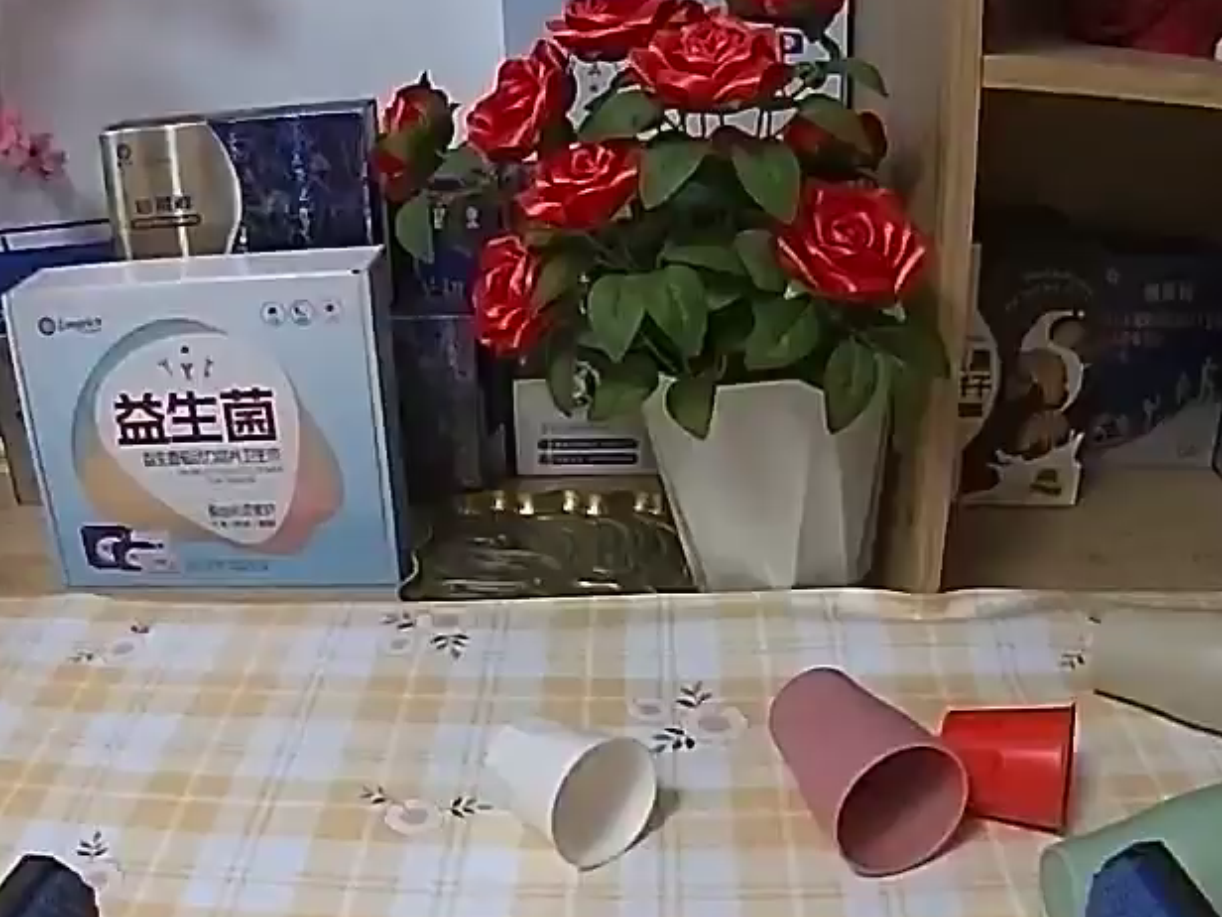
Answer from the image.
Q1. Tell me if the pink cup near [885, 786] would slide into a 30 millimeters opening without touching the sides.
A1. No.

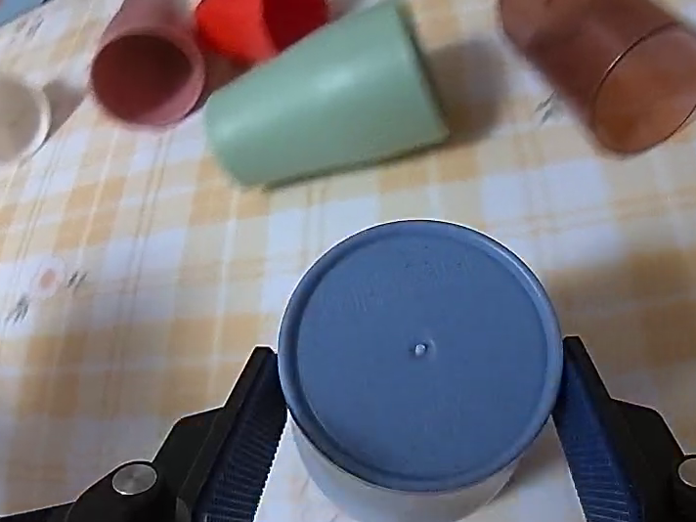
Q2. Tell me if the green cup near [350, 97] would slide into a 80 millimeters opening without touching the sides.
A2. Yes.

